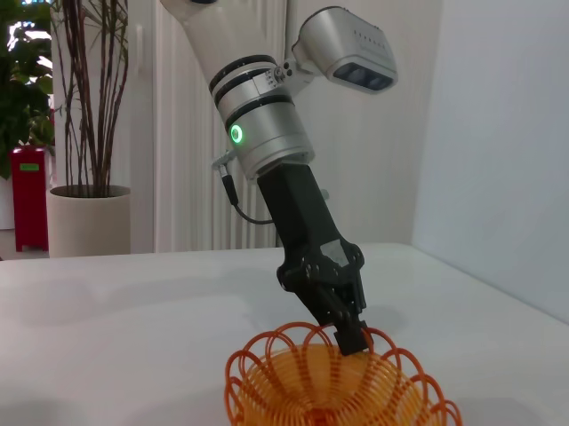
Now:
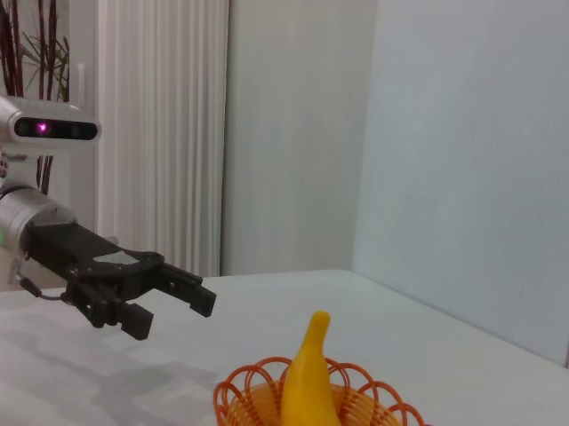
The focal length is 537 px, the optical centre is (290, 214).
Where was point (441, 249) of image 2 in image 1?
[512, 227]
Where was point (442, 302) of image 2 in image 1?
[510, 284]
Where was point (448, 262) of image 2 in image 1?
[520, 241]
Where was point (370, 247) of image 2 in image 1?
[431, 220]
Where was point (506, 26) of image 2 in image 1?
out of view
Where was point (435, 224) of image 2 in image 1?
[506, 198]
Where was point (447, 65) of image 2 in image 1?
[528, 17]
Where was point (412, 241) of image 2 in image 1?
[479, 216]
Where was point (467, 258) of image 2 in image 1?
[542, 238]
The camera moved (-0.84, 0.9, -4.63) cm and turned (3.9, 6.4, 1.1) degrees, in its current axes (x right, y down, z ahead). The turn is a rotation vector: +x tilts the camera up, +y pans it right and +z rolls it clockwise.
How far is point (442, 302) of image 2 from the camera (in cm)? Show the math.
Same point in image 1: (510, 284)
Lens distortion: small
With the camera's turn undone = (510, 284) rotated by (-3.9, -6.4, -1.1) degrees = (446, 315)
Disparity in y = 315 − 302 = 13 px
Pixels from centre = 315 − 214 = 101 px
Depth = (focal length × move down − pixels from centre × move ahead) ÷ disparity = (537 × 0.9 − 101 × (-4.63)) ÷ 13 = (483.3 − (-467.63)) ÷ 13 = 950.93 ÷ 13 = 73.1 cm
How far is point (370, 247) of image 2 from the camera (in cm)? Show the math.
Same point in image 1: (431, 220)
Lens distortion: small
With the camera's turn undone = (431, 220) rotated by (-3.9, -6.4, -1.1) degrees = (369, 254)
Disparity in y = 254 − 247 = 7 px, too small to triangulate
Depth by eye ≈ 87.9 cm
